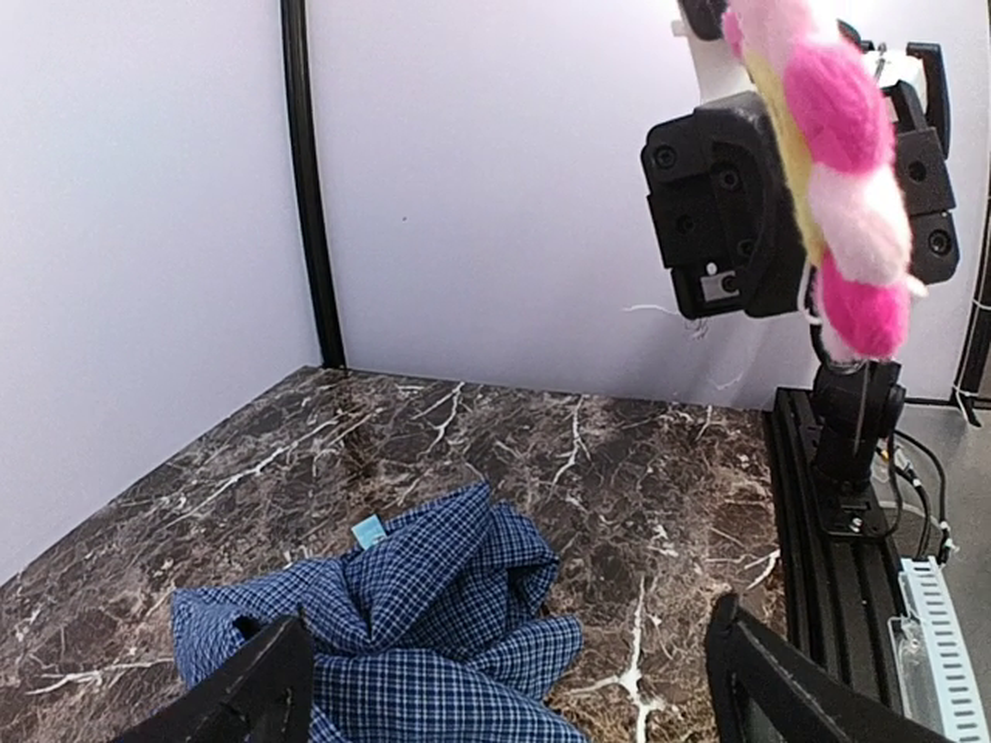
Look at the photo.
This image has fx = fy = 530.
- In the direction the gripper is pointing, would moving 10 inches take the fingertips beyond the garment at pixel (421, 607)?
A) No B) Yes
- B)
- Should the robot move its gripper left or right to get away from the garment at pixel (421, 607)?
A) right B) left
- A)
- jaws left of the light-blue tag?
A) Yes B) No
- B)
